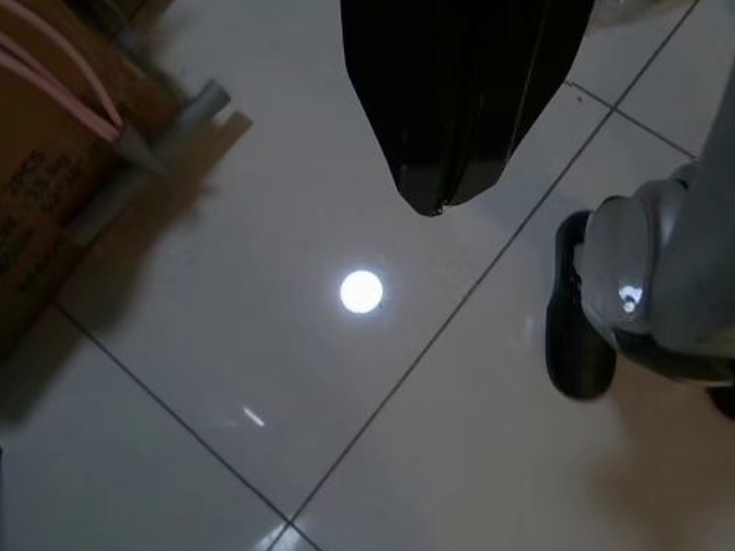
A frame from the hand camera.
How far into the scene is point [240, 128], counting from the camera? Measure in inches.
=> ~27.3 inches
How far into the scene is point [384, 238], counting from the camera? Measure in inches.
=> ~25.7 inches
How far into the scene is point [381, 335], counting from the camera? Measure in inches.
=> ~25.0 inches
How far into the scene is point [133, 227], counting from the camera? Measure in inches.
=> ~27.0 inches
